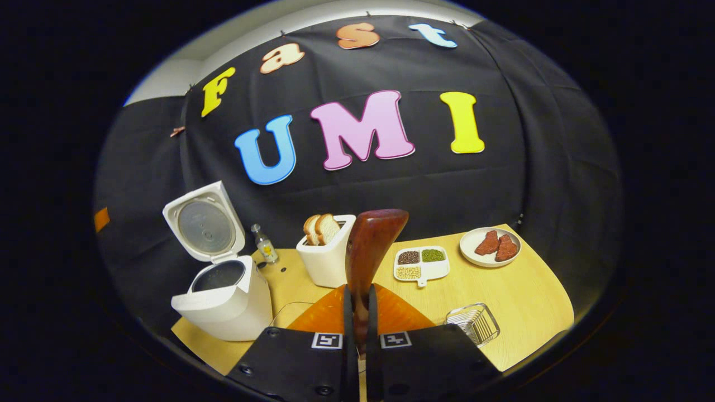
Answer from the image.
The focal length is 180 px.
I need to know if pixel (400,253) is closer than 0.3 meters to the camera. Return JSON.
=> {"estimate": false}
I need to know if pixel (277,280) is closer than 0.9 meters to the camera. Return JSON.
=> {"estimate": true}
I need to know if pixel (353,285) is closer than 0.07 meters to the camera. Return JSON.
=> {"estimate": false}
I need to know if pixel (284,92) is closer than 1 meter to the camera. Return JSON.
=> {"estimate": true}
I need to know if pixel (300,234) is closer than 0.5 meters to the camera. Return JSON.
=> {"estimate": false}
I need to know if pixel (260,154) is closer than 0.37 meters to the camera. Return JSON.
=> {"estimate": false}
